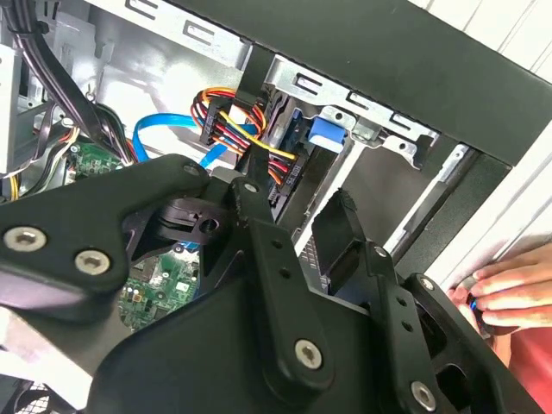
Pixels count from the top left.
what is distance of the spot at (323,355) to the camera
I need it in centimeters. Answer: Approx. 6.4 centimeters
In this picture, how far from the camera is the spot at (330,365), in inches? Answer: Approx. 2.5 inches
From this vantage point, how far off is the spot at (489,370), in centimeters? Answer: Approx. 8.6 centimeters
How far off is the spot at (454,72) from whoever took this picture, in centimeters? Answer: Approx. 13.7 centimeters
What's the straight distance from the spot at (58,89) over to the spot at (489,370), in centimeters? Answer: Approx. 21.8 centimeters
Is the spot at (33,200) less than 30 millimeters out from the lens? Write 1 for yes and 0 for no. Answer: 0
